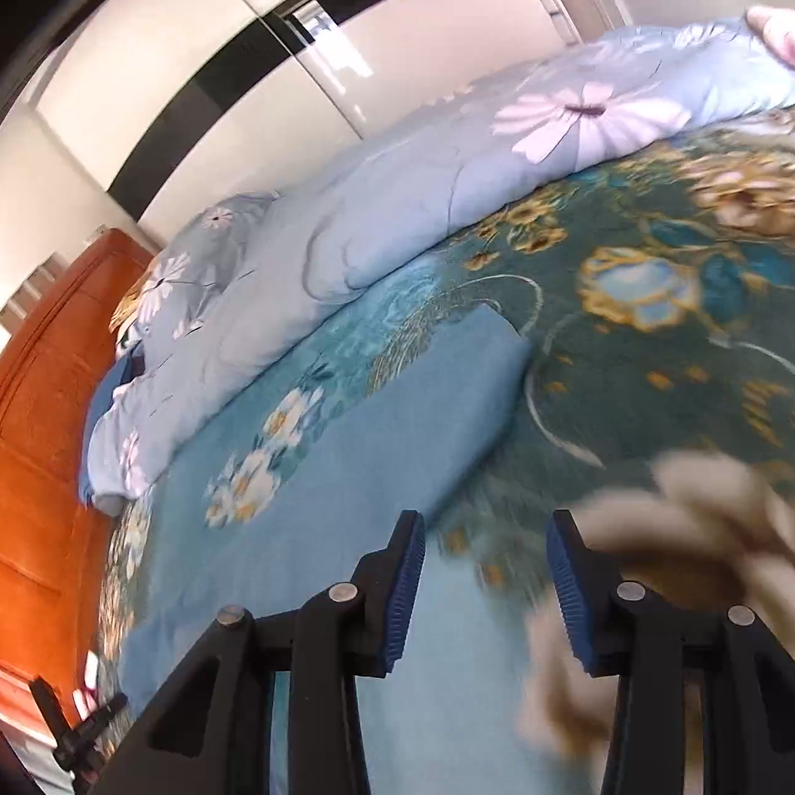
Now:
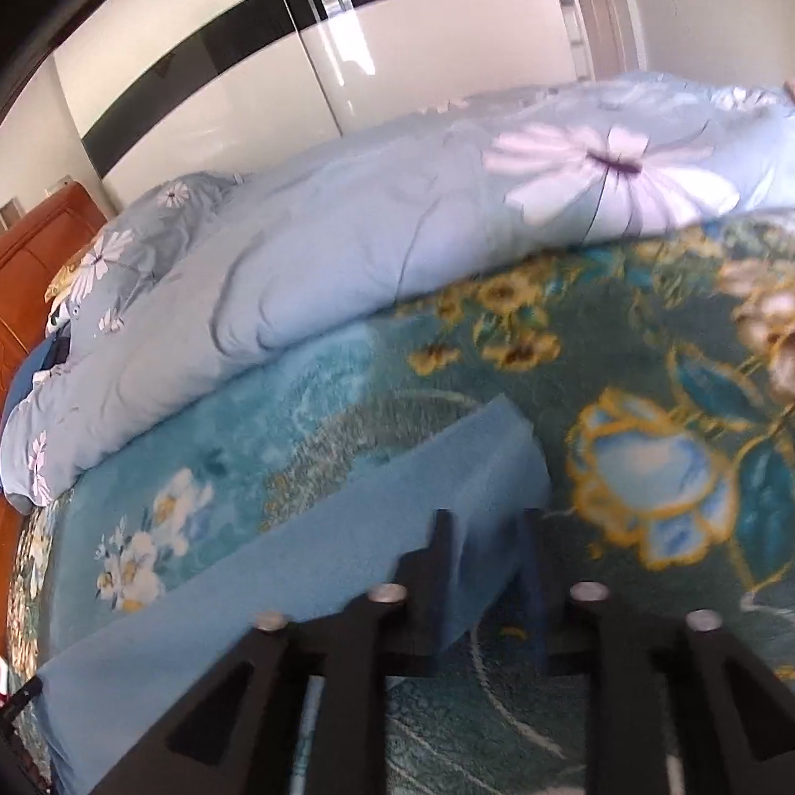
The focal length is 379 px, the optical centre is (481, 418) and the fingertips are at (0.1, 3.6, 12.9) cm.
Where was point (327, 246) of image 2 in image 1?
[389, 208]
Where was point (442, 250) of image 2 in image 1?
[474, 193]
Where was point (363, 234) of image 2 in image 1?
[414, 195]
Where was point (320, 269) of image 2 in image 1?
[386, 225]
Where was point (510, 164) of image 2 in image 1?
[511, 127]
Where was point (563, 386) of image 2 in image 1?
[570, 252]
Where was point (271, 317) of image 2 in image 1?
[354, 264]
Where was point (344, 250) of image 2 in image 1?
[403, 207]
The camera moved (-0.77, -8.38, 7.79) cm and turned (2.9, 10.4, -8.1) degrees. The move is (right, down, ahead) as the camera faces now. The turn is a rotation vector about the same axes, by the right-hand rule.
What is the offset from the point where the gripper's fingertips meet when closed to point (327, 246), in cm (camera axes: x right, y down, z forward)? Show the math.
Match in image 1: (389, 208)
Lens distortion: too large to triangulate
Depth ≈ 26.1 cm
Right of the camera ≈ -12.3 cm
Down from the camera ≈ -13.6 cm
From the fingertips = (right, down, depth) − fingertips = (-12.3, -13.6, 26.1) − (0.1, 3.6, 12.9) = (-12.4, -17.2, 13.2) cm
Between the fingers? no
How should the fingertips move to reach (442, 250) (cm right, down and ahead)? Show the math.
Match in image 1: (474, 193)
Lens distortion: too large to triangulate
Depth ≈ 23.9 cm
Right of the camera ≈ -2.6 cm
Down from the camera ≈ -11.4 cm
From the fingertips = (right, down, depth) − fingertips = (-2.6, -11.4, 23.9) − (0.1, 3.6, 12.9) = (-2.7, -15.0, 11.0) cm
Between the fingers? no
